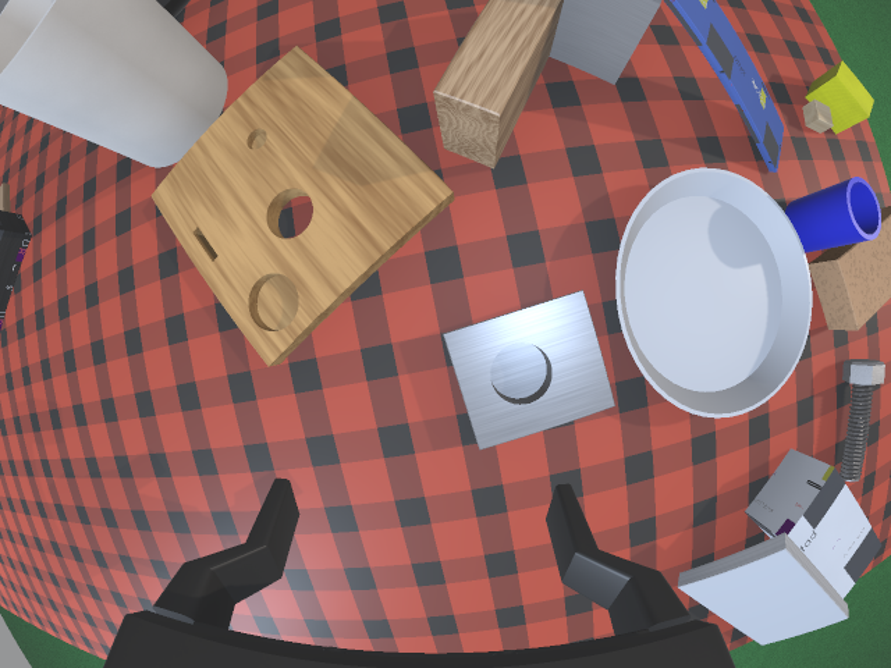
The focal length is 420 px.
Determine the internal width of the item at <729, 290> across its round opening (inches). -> 5
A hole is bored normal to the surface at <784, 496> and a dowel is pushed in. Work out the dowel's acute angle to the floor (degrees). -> 0
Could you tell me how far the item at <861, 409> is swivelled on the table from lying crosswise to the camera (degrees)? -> 89
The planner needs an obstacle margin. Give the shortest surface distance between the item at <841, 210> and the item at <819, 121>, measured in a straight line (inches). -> 3
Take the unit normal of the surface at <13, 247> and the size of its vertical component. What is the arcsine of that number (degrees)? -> 0
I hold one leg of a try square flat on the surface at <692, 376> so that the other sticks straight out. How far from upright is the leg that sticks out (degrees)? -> 0
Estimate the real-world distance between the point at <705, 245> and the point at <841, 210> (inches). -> 4
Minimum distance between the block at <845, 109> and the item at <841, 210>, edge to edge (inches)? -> 3
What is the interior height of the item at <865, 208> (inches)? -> 2
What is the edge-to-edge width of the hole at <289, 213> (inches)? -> 1
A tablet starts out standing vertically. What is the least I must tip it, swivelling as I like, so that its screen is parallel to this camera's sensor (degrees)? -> 86
